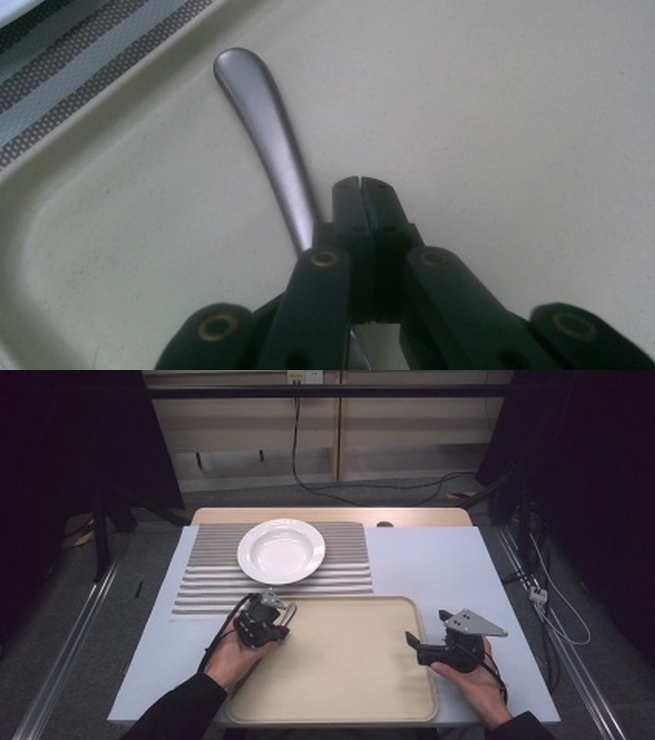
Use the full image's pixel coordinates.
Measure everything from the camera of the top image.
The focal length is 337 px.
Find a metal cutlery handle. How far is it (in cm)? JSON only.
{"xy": [266, 131], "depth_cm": 11.9}
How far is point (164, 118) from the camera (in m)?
0.121
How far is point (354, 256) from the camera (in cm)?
7.6
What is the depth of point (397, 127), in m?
0.125
